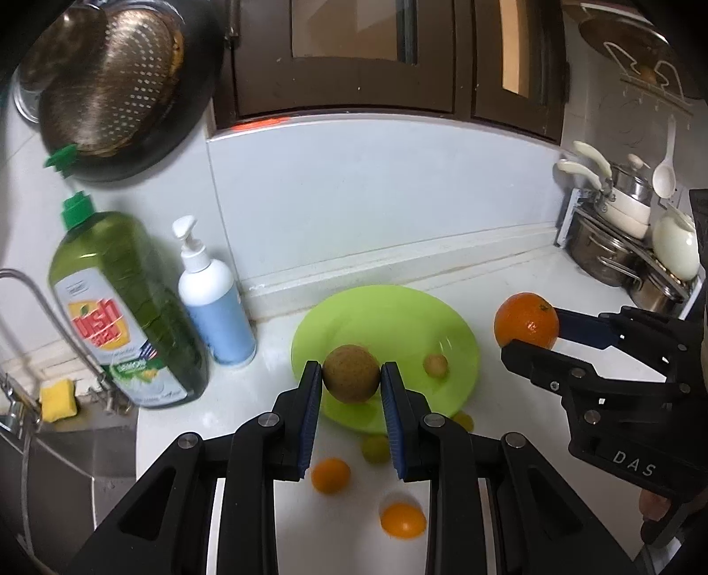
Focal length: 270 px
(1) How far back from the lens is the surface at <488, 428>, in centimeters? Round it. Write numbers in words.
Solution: Twenty-four centimetres
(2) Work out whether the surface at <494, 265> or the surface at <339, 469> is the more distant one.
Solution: The surface at <494, 265>
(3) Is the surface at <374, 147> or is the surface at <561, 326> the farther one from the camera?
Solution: The surface at <374, 147>
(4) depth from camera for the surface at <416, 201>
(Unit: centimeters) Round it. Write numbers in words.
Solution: Thirty-six centimetres
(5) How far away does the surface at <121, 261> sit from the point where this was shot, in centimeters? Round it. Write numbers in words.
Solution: Sixteen centimetres
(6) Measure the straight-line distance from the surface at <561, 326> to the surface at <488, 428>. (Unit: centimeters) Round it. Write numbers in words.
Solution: Sixteen centimetres
